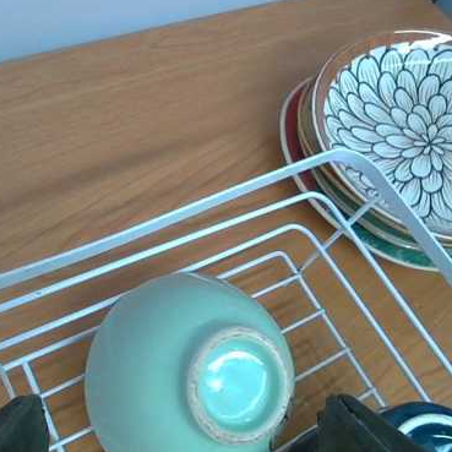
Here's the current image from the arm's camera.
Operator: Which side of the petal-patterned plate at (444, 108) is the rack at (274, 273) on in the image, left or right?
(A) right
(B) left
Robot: B
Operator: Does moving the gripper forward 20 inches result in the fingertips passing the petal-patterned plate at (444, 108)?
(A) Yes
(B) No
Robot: A
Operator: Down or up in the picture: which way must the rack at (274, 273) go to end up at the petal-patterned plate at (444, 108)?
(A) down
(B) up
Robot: B
